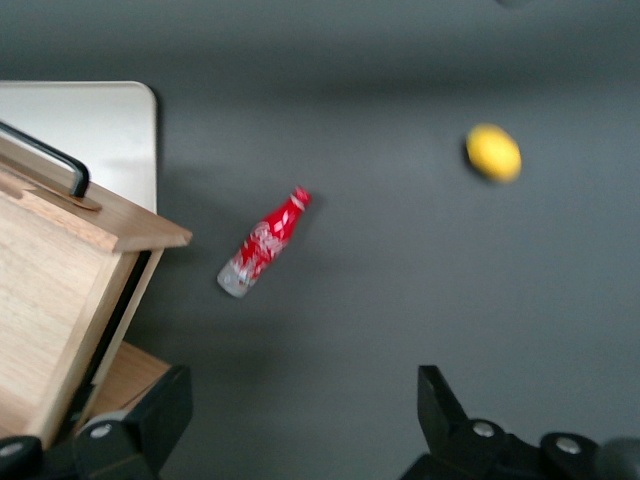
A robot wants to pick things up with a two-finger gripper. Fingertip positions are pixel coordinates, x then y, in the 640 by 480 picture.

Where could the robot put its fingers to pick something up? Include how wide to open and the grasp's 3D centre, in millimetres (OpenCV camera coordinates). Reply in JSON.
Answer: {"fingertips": [[250, 226], [285, 256]], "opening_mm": 72, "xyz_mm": [-88, 1, 600]}

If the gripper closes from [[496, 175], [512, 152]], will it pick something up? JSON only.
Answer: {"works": false, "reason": "too_narrow"}

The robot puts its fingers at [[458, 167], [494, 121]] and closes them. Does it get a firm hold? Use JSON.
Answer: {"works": true}

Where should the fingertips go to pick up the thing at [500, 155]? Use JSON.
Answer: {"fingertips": [[488, 125], [493, 183]]}

